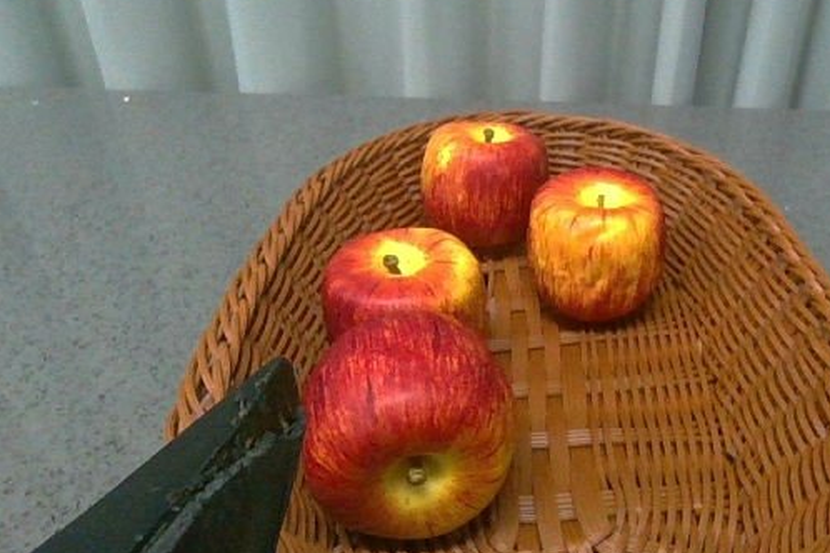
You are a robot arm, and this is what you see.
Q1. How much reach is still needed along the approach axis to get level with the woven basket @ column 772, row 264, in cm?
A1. 16.9cm

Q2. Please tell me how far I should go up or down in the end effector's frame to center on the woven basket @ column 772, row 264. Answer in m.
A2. 0.093m down

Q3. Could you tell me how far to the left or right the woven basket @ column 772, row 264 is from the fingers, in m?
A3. 0.110m to the right

